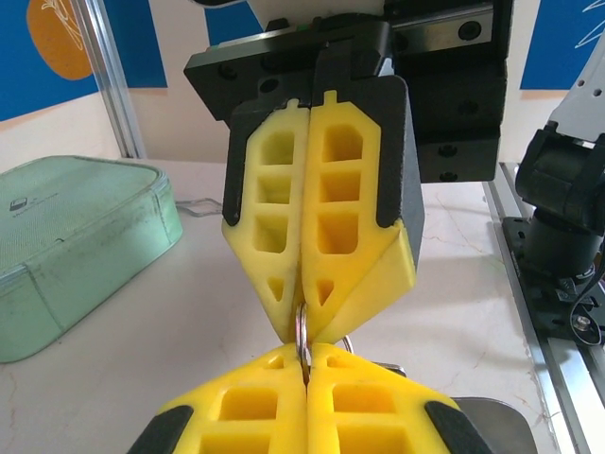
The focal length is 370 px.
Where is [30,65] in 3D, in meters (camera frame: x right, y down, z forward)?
(-0.460, -0.272, 0.622)

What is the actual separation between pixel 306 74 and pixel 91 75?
0.797m

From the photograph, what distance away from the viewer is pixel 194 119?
30.55 inches

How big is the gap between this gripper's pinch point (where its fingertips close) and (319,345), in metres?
0.009

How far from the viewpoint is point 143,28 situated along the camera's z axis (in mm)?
708

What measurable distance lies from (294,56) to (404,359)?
27.3cm

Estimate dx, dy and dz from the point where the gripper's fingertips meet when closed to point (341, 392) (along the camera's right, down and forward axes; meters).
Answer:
(0.006, -0.003, -0.022)

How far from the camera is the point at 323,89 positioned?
0.338ft

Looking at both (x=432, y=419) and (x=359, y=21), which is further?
(x=359, y=21)

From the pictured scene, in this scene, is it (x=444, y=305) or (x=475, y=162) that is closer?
(x=475, y=162)

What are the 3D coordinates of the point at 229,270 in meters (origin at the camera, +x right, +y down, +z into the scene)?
(-0.086, 0.050, 0.432)

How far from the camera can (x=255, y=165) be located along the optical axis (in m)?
0.106

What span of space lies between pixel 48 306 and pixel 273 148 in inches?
13.10

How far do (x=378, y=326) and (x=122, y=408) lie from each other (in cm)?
22.5

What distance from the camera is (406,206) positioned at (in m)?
0.093

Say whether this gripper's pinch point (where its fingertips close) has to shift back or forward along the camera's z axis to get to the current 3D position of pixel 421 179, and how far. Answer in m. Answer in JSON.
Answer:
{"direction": "forward", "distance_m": 0.054}

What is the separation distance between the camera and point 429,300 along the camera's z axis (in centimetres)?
37.2

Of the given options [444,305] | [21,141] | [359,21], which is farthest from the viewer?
[21,141]

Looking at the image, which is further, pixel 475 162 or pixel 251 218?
pixel 475 162

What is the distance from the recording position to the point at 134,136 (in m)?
0.824

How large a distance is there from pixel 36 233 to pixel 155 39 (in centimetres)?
51.7

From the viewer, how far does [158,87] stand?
30.01 inches

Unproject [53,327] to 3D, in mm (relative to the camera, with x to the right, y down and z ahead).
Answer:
(-233, 94, 343)

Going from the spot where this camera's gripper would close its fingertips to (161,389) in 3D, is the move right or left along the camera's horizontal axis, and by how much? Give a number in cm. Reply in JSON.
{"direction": "left", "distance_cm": 11.8}

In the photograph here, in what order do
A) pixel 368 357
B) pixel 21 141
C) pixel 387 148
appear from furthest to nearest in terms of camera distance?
pixel 21 141 → pixel 368 357 → pixel 387 148

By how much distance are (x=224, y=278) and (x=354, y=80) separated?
350 mm

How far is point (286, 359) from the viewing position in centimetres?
8.2
